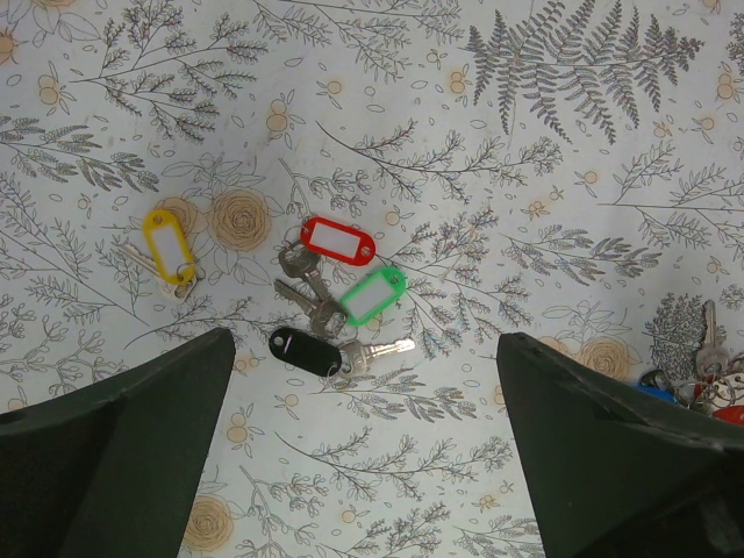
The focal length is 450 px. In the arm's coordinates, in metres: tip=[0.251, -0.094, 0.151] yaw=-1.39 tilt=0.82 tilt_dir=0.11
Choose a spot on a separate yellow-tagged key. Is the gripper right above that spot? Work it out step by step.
Separate yellow-tagged key: at (169, 247)
Spot straight below the gripper: (350, 300)
Gap right in the image ≈ -0.113 m
Gap up in the image ≈ 0.034 m
Image right, in the arm's axes = (cos(yaw), sin(yaw)) = (cos(-1.39), sin(-1.39)) = (0.180, -0.984)
Image up, in the arm's axes = (-sin(yaw), cos(yaw)) = (0.984, 0.180)
Move = gap right * image right + gap up * image up = -0.113 * (0.180, -0.984) + 0.034 * (0.984, 0.180) = (0.013, 0.117) m
New position = tip + move = (0.251, -0.094) + (0.013, 0.117) = (0.264, 0.023) m
Distance to move = sqrt(0.013^2 + 0.117^2) = 0.118 m
Lined up (within 0.02 m)? 0.118 >= 0.02, so no
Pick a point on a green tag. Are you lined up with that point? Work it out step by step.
Green tag: at (372, 294)
Spot straight below the gripper: (350, 300)
Gap right in the image ≈ 0.014 m
Gap up in the image ≈ 0.004 m
Image right, in the arm's axes = (cos(yaw), sin(yaw)) = (cos(-1.39), sin(-1.39)) = (0.180, -0.984)
Image up, in the arm's axes = (-sin(yaw), cos(yaw)) = (0.984, 0.180)
Move = gap right * image right + gap up * image up = 0.014 * (0.180, -0.984) + 0.004 * (0.984, 0.180) = (0.006, -0.013) m
New position = tip + move = (0.251, -0.094) + (0.006, -0.013) = (0.257, -0.107) m
Distance to move = sqrt(0.006^2 + (-0.013)^2) = 0.014 m
Lined up (within 0.02 m)? 0.014 < 0.02, so yes
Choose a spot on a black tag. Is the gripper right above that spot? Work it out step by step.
Black tag: at (305, 349)
Spot straight below the gripper: (350, 300)
Gap right in the image ≈ -0.029 m
Gap up in the image ≈ -0.031 m
Image right, in the arm's axes = (cos(yaw), sin(yaw)) = (cos(-1.39), sin(-1.39)) = (0.180, -0.984)
Image up, in the arm's axes = (-sin(yaw), cos(yaw)) = (0.984, 0.180)
Move = gap right * image right + gap up * image up = -0.029 * (0.180, -0.984) + (-0.031) * (0.984, 0.180) = (-0.036, 0.023) m
New position = tip + move = (0.251, -0.094) + (-0.036, 0.023) = (0.215, -0.071) m
Distance to move = sqrt((-0.036)^2 + 0.023^2) = 0.043 m
Lined up (within 0.02 m)? 0.043 >= 0.02, so no
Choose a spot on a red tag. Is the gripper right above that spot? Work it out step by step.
Red tag: at (340, 242)
Spot straight below the gripper: (350, 300)
Gap right in the image ≈ -0.006 m
Gap up in the image ≈ 0.037 m
Image right, in the arm's axes = (cos(yaw), sin(yaw)) = (cos(-1.39), sin(-1.39)) = (0.180, -0.984)
Image up, in the arm's axes = (-sin(yaw), cos(yaw)) = (0.984, 0.180)
Move = gap right * image right + gap up * image up = -0.006 * (0.180, -0.984) + 0.037 * (0.984, 0.180) = (0.035, 0.013) m
New position = tip + move = (0.251, -0.094) + (0.035, 0.013) = (0.286, -0.081) m
Distance to move = sqrt(0.035^2 + 0.013^2) = 0.037 m
Lined up (within 0.02 m)? 0.037 >= 0.02, so no
